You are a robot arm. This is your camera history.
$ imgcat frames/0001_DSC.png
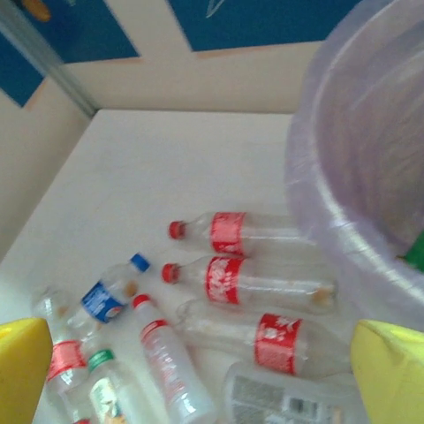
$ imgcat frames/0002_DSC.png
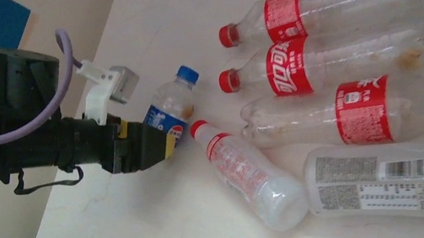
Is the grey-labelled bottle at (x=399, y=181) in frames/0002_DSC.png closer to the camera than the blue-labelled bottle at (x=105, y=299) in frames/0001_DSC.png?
yes
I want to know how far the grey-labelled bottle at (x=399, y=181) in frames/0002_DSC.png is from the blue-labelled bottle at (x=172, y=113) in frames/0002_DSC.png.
0.304 metres
